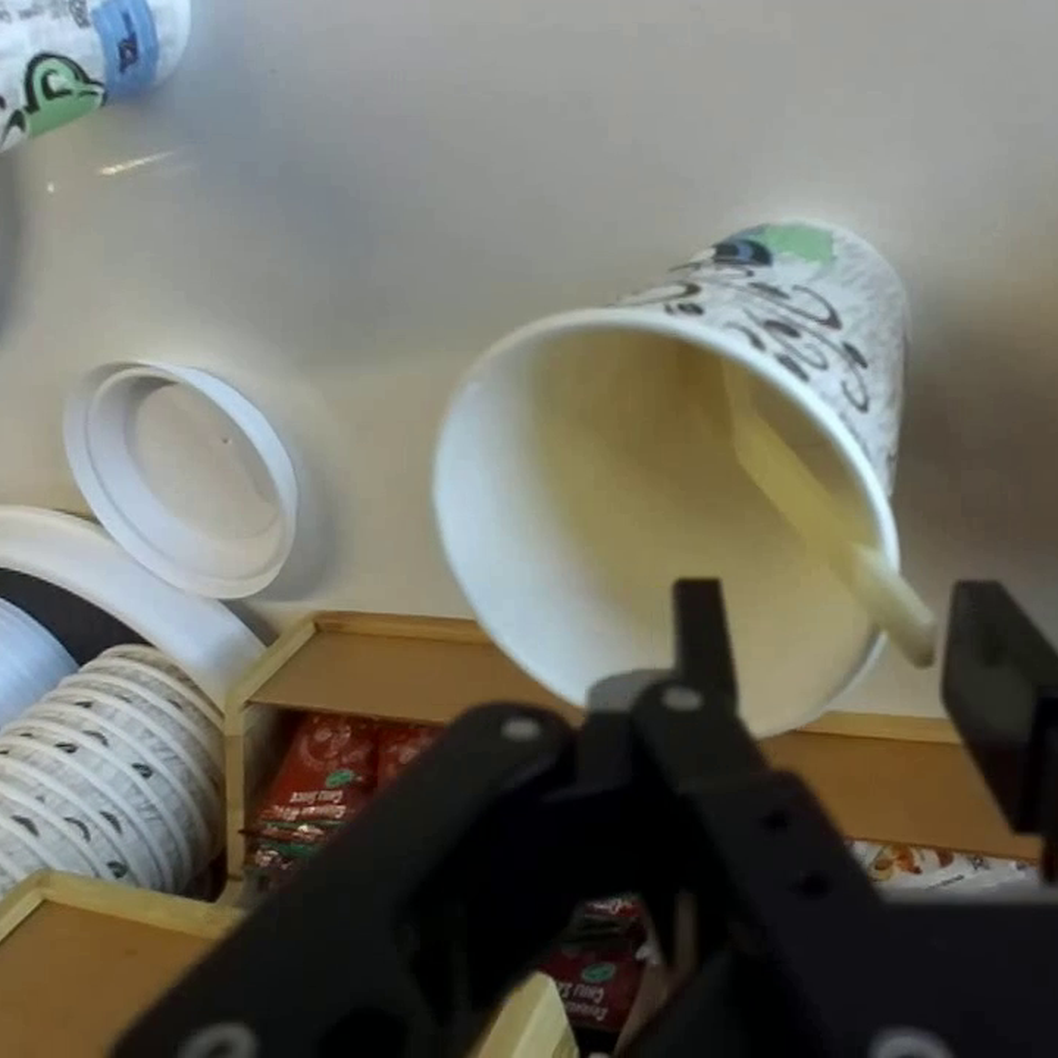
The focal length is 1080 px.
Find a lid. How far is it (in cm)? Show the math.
Location: (171, 445)
Endpoints: (87, 375), (279, 567)
Size in the image = sqrt((279 - 87)^2 + (567 - 375)^2) = 272 px
Actual size ≈ 9.2 cm
Depth = focal length * actual size / size in the image = 1080 * 9.2 / 272 = 36.5 cm
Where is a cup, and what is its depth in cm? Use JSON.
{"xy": [603, 501], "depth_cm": 24.5}
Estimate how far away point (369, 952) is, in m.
0.09
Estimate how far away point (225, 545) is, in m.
0.40
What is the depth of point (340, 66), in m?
0.29
